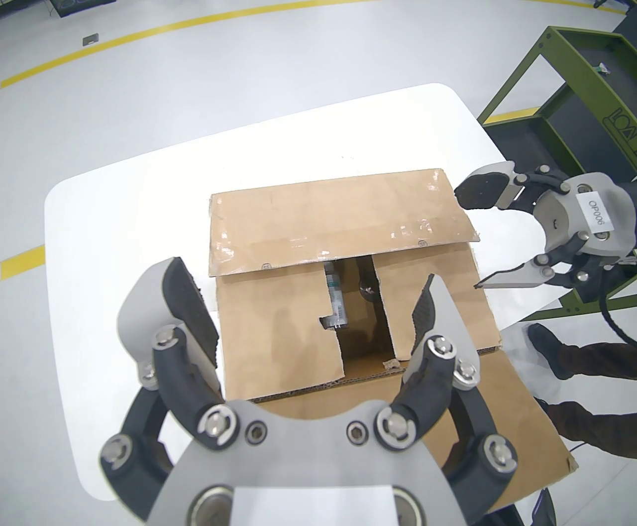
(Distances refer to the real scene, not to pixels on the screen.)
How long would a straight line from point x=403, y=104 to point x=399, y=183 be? ~40.8 centimeters
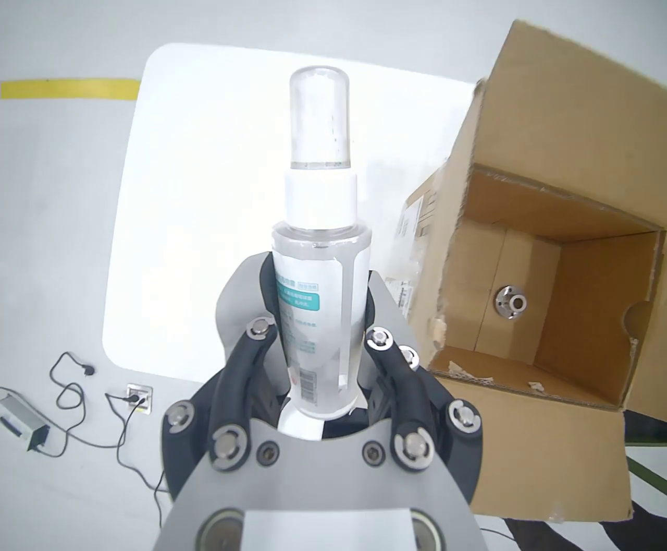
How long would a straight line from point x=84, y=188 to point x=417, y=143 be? ~141.7 centimeters
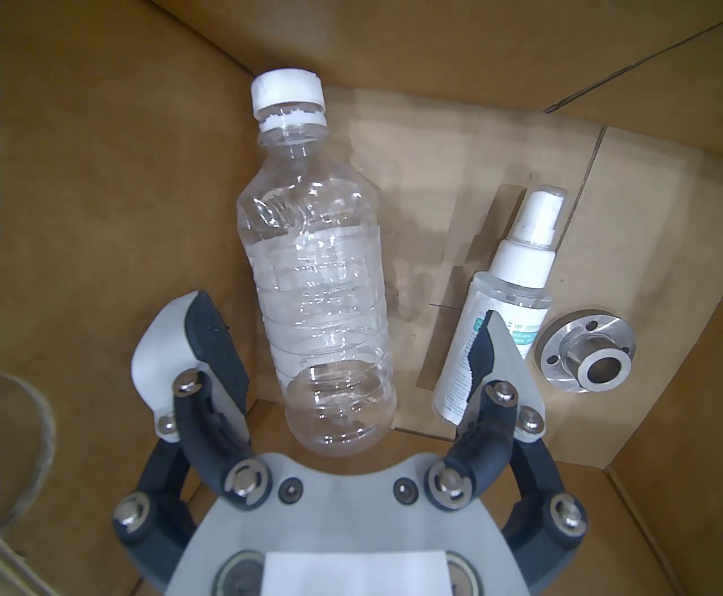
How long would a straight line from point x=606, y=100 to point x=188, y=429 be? ~18.7 centimeters
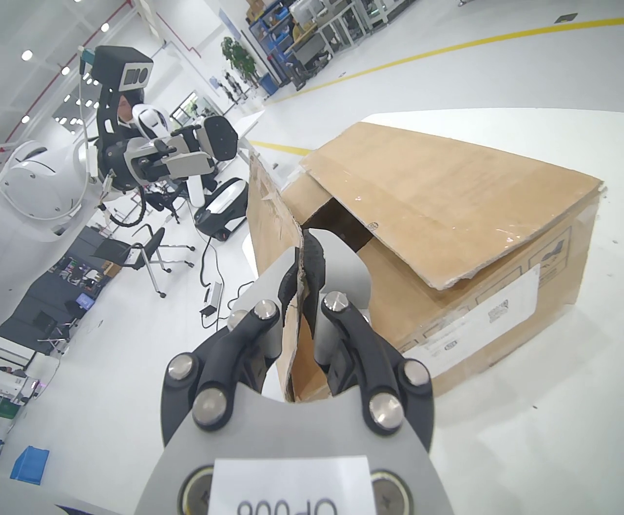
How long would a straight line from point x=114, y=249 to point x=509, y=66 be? ~349.5 centimeters
